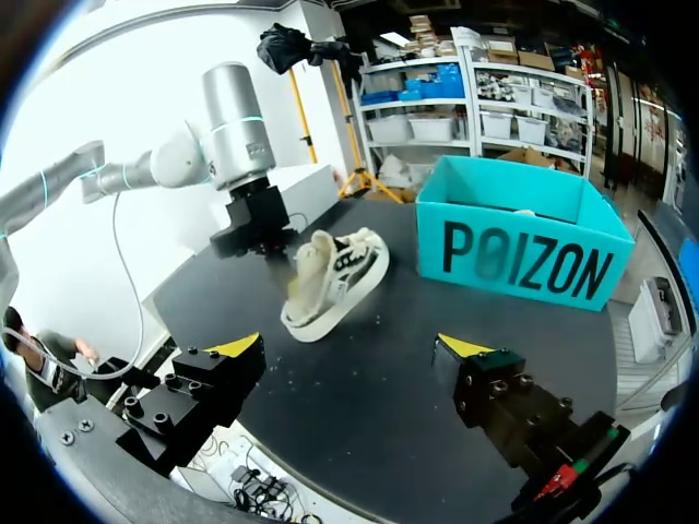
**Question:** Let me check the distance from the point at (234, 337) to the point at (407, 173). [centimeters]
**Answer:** 244

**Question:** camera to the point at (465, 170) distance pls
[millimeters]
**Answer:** 496

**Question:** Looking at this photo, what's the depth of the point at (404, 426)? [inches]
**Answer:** 9

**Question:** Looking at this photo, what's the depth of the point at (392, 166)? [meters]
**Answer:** 2.47

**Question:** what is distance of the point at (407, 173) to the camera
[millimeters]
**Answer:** 2388

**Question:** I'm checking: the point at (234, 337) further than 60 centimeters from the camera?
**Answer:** no

